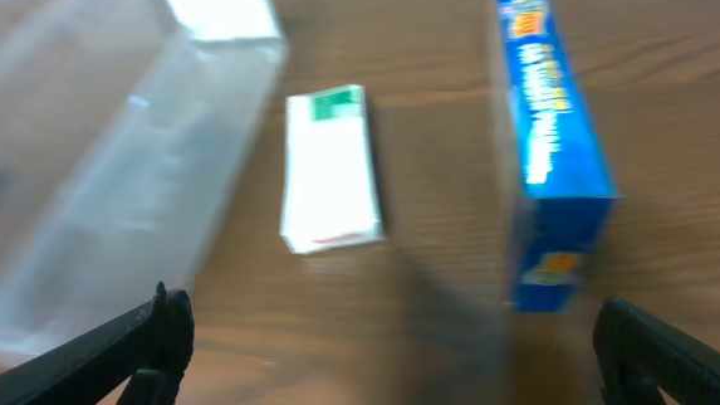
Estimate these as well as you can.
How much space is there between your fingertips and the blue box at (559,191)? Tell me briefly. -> 0.066 meters in a straight line.
